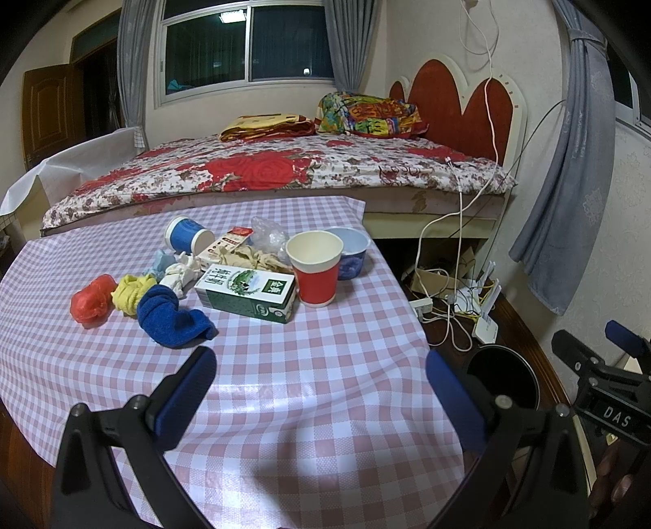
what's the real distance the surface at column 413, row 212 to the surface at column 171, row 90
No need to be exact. roughly 92 inches
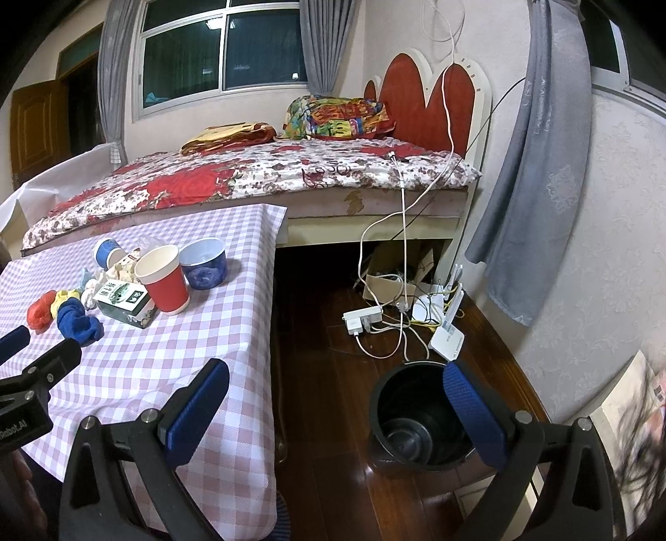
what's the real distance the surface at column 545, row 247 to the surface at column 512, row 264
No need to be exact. roughly 4 inches
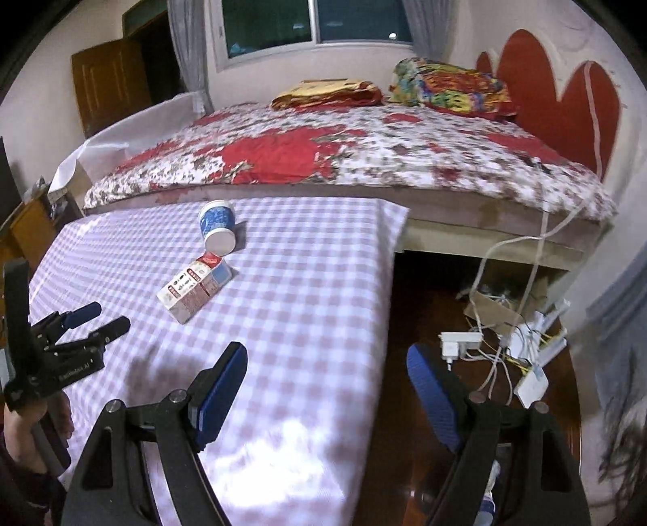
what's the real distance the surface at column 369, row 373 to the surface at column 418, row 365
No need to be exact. roughly 6 inches
